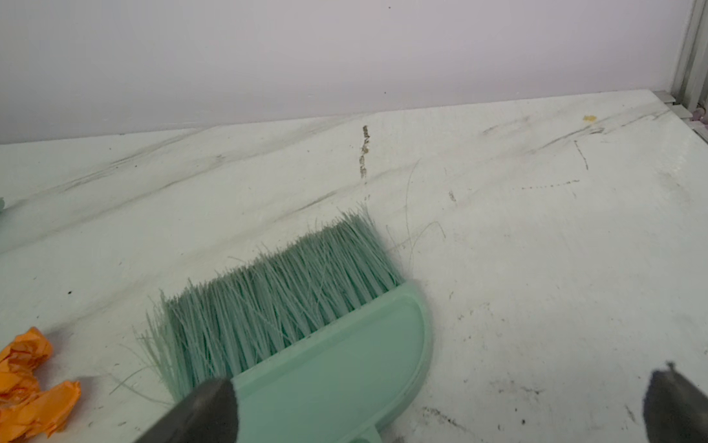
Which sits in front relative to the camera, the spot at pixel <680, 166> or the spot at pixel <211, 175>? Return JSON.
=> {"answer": "spot at pixel <680, 166>"}
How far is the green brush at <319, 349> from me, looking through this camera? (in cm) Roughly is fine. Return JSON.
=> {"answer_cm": 23}
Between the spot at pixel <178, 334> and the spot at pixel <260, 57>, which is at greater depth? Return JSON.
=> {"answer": "spot at pixel <260, 57>"}
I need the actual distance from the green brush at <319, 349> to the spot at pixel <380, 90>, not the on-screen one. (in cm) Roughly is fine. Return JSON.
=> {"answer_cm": 26}
